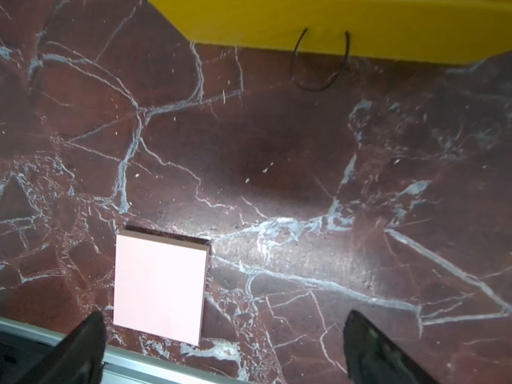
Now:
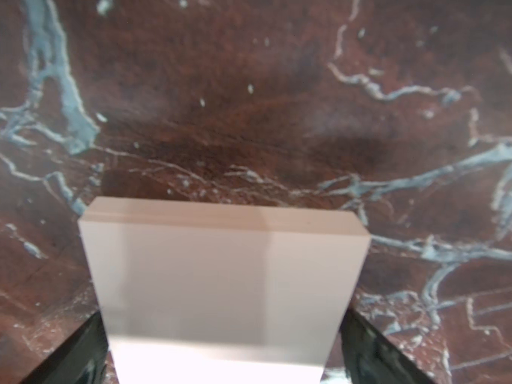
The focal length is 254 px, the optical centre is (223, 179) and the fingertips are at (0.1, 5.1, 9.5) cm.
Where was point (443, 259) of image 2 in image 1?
[248, 273]
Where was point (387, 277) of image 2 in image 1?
[228, 279]
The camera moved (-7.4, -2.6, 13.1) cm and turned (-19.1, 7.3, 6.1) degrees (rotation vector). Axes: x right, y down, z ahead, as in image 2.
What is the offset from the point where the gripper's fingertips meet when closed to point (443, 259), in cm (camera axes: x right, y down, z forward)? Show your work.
Same point in image 1: (248, 273)
Lens distortion: small
Without the rotation = (248, 273) rotated by (19.1, -7.3, -6.1) degrees = (220, 183)
Disparity in x = 220 - 443 = -223 px
Pixels from centre = 220 - 223 = -3 px
Depth = (focal length * move right - pixels from centre * move ahead) / disparity = (254 * (-7.4) - (-3) * 13.1) / (-223) = (-1879.6 - (-39.3)) / (-223) = -1840.3 / (-223) = 8.3 cm
Right of the camera ≈ 7.2 cm
Down from the camera ≈ 2.4 cm
From the fingertips = (right, down, depth) - fingertips = (7.2, 2.4, 8.3) - (0.1, 5.1, 9.5) = (7.1, -2.7, -1.2) cm
Would the fingertips close on that exact spot? no
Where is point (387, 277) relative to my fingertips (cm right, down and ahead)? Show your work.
Same point in image 1: (228, 279)
Lens distortion: small
Without the rotation = (228, 279) rotated by (19.1, -7.3, -6.1) degrees = (202, 190)
Disparity in x = 202 - 387 = -185 px
Pixels from centre = 202 - 223 = -21 px
Depth = (focal length * move right - pixels from centre * move ahead) / disparity = (254 * (-7.4) - (-21) * 13.1) / (-185) = (-1879.6 - (-275.1)) / (-185) = -1604.5 / (-185) = 8.7 cm
Right of the camera ≈ 5.6 cm
Down from the camera ≈ 3.1 cm
From the fingertips = (right, down, depth) - fingertips = (5.6, 3.1, 8.7) - (0.1, 5.1, 9.5) = (5.5, -2.0, -0.8) cm
Would the fingertips close on that exact spot? no
